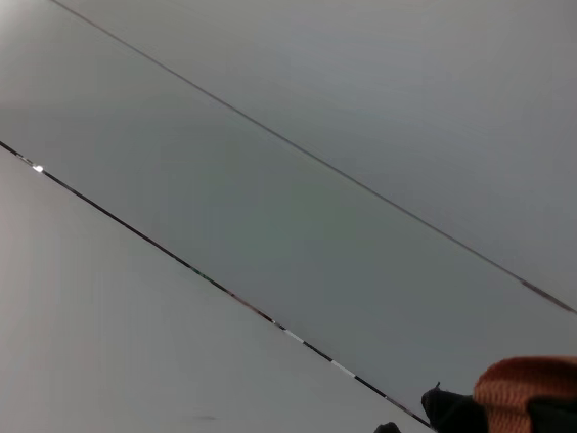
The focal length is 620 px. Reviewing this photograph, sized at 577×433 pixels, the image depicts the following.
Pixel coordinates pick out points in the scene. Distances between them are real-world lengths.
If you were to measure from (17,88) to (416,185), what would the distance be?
585 millimetres

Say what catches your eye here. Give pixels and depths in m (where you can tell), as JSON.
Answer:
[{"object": "bag", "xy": [444, 419]}, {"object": "strap", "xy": [541, 382], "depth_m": 0.198}]

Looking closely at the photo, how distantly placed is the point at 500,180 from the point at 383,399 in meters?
0.495

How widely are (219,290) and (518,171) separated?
0.564 m

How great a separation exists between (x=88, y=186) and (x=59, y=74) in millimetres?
236

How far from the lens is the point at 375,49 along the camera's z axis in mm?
450

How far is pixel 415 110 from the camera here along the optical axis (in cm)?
47.0

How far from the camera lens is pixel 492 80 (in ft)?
1.354

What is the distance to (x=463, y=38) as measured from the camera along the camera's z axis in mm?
403

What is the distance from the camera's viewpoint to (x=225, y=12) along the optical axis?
0.513 meters

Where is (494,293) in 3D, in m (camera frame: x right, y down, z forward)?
(0.191, 0.071, 0.574)

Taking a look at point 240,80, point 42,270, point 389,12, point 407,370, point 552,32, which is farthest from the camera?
point 42,270

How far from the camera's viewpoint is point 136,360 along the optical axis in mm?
869

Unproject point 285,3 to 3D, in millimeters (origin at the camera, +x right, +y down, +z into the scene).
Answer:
(-2, -159, 468)

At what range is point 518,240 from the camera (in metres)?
0.507

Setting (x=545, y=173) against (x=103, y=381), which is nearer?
(x=545, y=173)

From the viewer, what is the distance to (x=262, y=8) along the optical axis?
1.593 feet

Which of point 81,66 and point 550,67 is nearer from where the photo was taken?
point 550,67
